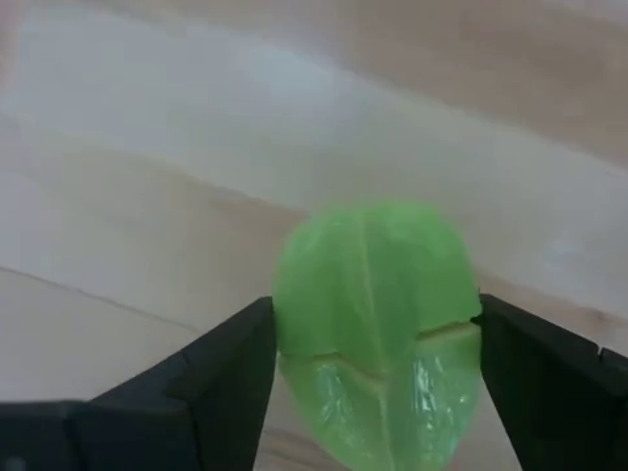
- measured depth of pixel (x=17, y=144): 5.1 in.
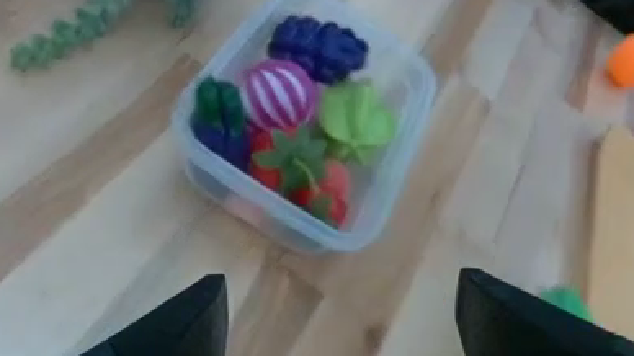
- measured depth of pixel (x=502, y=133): 18.0 in.
